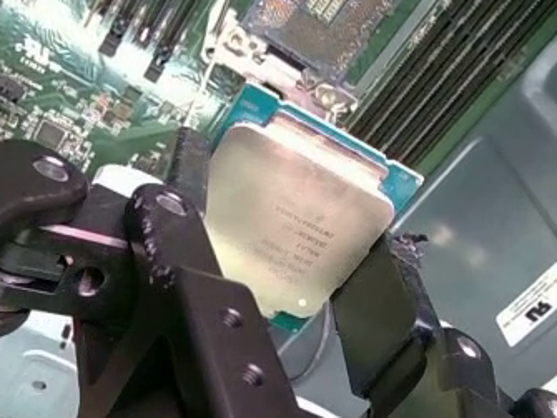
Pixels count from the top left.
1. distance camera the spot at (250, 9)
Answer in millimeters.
About 277 mm
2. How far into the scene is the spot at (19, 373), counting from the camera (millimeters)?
About 274 mm
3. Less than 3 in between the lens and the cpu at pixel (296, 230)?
No
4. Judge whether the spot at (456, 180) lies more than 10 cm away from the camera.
Yes
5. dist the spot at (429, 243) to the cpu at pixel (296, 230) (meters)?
About 0.163 m
